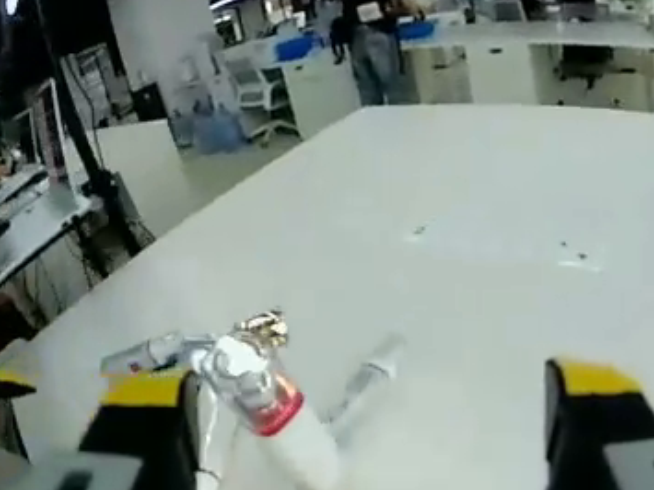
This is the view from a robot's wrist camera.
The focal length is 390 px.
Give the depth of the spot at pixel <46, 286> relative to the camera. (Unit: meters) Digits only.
1.63
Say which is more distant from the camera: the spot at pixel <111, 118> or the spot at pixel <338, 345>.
spot at pixel <111, 118>
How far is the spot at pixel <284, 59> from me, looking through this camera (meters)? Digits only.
2.99
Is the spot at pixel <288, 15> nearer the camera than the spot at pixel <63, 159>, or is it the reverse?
spot at pixel <63, 159>
